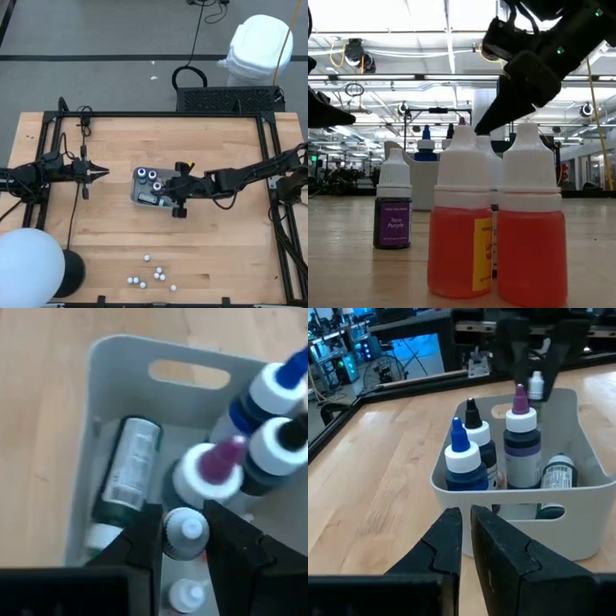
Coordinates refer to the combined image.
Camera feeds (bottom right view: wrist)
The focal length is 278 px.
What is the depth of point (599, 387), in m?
0.509
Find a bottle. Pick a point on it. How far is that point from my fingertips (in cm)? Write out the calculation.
Where the fingertips would meet: pixel (462, 513), depth ≈ 11.0 cm
Bottle: pixel (536, 384), depth ≈ 25.7 cm
Forward = object depth - fingertip depth = 25.7 - 11.0 = 14.7 cm
Right of the fingertips ≈ 8.2 cm
Down from the fingertips ≈ -9.4 cm
Straight-line distance = sqrt(forward^2 + right^2 + down^2) = sqrt(14.7^2 + 8.2^2 + (-9.4)^2) = 19.3 cm
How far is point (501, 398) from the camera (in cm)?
35.2
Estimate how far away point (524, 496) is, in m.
0.193
